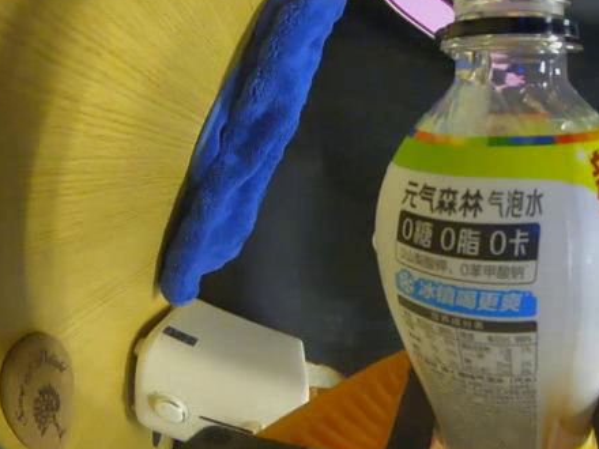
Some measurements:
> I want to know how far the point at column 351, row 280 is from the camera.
roughly 76.3 centimetres
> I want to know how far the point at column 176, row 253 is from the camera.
roughly 50.9 centimetres
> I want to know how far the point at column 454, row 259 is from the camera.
roughly 7.6 centimetres
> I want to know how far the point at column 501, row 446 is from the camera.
roughly 10.3 centimetres
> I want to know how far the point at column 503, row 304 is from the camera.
roughly 7.4 centimetres
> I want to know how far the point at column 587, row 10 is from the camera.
roughly 65.2 centimetres
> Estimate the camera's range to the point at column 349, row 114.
roughly 72.8 centimetres
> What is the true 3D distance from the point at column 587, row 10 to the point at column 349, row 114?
roughly 56.5 centimetres
